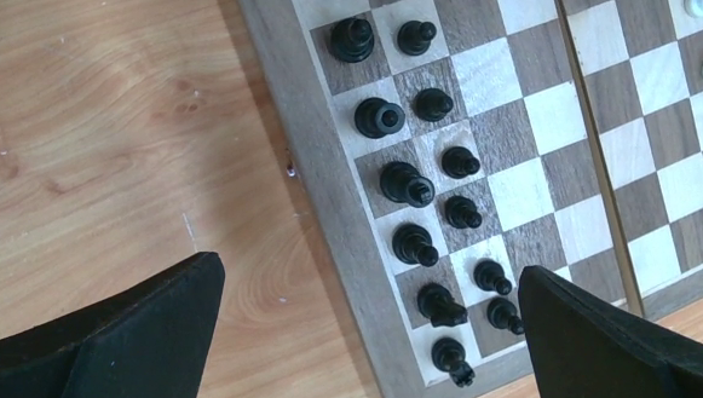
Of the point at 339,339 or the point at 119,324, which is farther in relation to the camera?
the point at 339,339

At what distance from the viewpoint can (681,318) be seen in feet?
1.040

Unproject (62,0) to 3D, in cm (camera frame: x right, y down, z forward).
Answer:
(-13.2, -9.1, 24.3)

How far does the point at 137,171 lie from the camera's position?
0.258 m

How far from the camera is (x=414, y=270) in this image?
259 mm

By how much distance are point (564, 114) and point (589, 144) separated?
2.2cm

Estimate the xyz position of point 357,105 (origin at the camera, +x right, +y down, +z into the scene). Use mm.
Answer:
(3, -43, 243)

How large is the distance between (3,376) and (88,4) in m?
0.226

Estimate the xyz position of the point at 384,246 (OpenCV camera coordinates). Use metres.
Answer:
(0.016, 0.023, 0.255)

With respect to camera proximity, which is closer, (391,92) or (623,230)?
(391,92)

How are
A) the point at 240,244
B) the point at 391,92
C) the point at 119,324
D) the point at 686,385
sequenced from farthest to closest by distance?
the point at 240,244
the point at 391,92
the point at 119,324
the point at 686,385

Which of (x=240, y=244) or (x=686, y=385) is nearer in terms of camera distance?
(x=686, y=385)

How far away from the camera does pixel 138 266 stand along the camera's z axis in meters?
0.264

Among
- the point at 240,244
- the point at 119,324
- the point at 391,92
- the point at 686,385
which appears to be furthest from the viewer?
the point at 240,244

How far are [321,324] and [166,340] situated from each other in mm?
177

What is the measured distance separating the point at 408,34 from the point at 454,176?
69 millimetres

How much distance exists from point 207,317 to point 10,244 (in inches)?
6.65

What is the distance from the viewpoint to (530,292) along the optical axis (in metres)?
0.136

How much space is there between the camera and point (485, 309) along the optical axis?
26.8 centimetres

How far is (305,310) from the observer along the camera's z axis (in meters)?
0.281

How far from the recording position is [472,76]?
0.249 meters

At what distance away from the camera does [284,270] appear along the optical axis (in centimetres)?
27.6

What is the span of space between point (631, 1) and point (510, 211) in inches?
4.76
